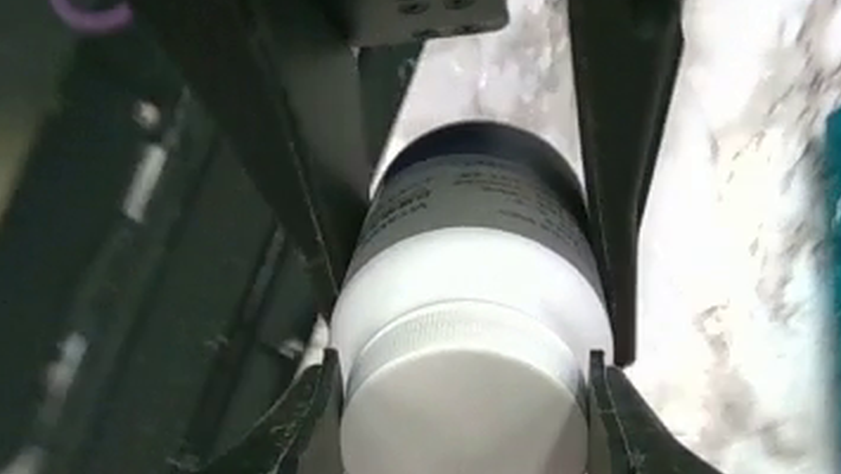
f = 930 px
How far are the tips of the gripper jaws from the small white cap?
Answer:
0.009 m
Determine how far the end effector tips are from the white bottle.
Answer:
0.015 m
